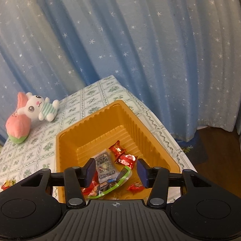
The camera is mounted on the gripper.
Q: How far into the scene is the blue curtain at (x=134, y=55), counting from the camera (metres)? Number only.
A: 0.718
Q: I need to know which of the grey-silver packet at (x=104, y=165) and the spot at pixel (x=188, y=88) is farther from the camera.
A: spot at pixel (x=188, y=88)
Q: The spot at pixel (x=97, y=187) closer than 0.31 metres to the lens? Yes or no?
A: yes
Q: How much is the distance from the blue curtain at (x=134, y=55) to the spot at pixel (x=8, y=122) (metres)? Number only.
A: 0.742
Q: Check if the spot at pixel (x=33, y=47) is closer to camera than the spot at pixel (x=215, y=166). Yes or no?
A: yes
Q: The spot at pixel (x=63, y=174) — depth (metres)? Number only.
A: 0.084
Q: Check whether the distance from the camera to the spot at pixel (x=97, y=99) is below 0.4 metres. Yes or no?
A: no
